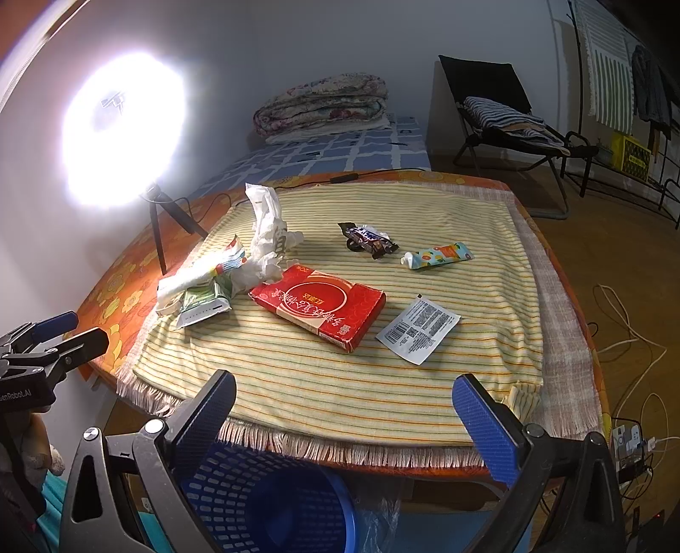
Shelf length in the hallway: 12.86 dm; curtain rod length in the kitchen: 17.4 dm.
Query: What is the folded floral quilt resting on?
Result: The folded floral quilt is resting on the bed at the back of the room.
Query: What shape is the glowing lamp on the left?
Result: The glowing lamp looks round.
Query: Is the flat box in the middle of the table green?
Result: No, the flat box in the middle of the table is red.
Query: how about the striped cloth at (340, 396), is it farther than 5.7 inches from the camera
Result: yes
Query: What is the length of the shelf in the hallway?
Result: 12.86 dm
